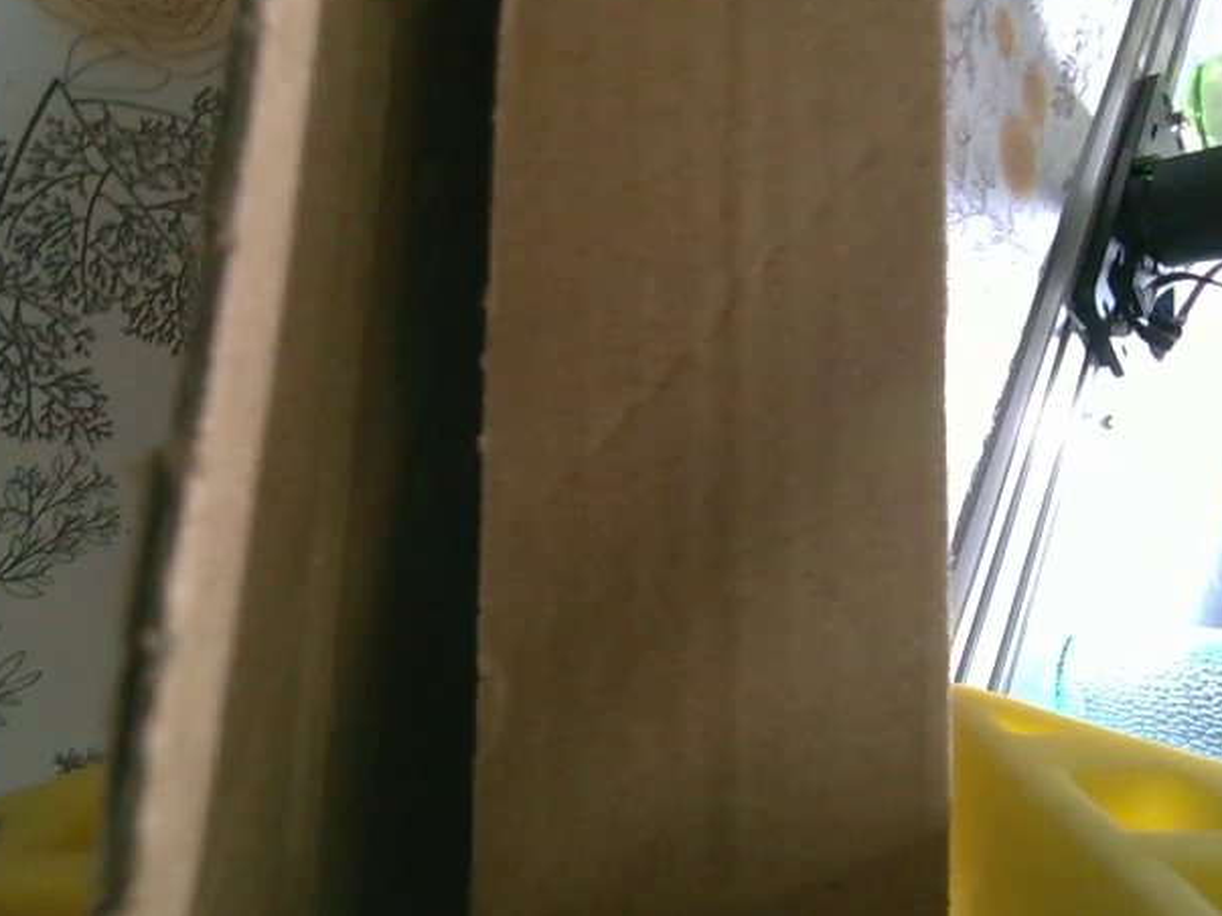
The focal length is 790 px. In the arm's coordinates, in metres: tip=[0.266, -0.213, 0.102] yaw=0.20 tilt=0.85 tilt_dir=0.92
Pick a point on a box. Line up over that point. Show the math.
Box: pixel (692, 590)
Going straight down, the gripper lands at: (363, 634)
Gap right in the image ≈ -0.018 m (measured parallel to the ground, though from here the point appears right of the landing spot)
Gap up in the image ≈ 0.020 m
Image right, in the arm's axes = (cos(yaw), sin(yaw)) = (cos(0.20), sin(0.20)) = (0.980, 0.199)
Image up, in the arm's axes = (-sin(yaw), cos(yaw)) = (-0.199, 0.980)
Move = gap right × image right + gap up × image up = -0.018 × (0.980, 0.199) + 0.020 × (-0.199, 0.980) = (-0.022, 0.016) m
New position = tip + move = (0.266, -0.213) + (-0.022, 0.016) = (0.244, -0.197) m
Distance to move = √((-0.022)² + 0.016²) = 0.027 m
Lined up before moving (within 0.02 m)? 0.027 ≥ 0.02, so no
